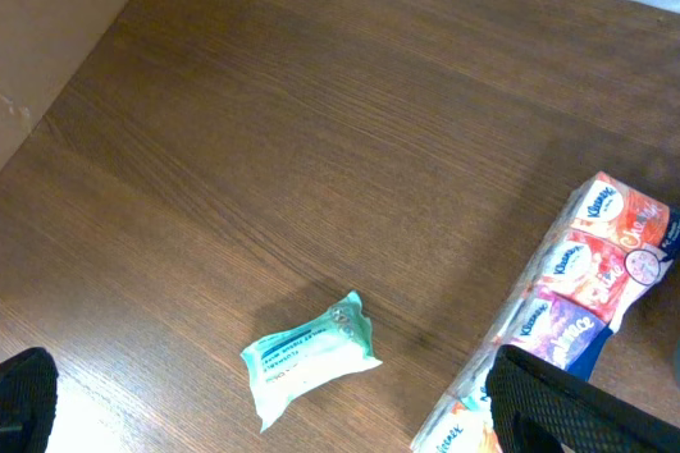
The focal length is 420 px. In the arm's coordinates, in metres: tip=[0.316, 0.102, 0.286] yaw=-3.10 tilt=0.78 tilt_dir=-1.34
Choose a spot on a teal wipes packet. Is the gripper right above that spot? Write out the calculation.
Teal wipes packet: at (304, 356)
Where the gripper would land: (342, 360)
Gap right in the picture ≈ -0.031 m
Gap up in the picture ≈ 0.003 m
Picture right, in the arm's axes = (cos(yaw), sin(yaw)) = (cos(-3.10), sin(-3.10)) = (-0.999, -0.042)
Picture up, in the arm's axes = (-sin(yaw), cos(yaw)) = (0.042, -0.999)
Move = gap right × picture right + gap up × picture up = -0.031 × (-0.999, -0.042) + 0.003 × (0.042, -0.999) = (0.031, -0.002) m
Goal = tip + move = (0.316, 0.102) + (0.031, -0.002) = (0.347, 0.100) m
Length of the move = √(0.031² + (-0.002)²) = 0.031 m
Lined up (within 0.02 m)? 0.031 ≥ 0.02, so no
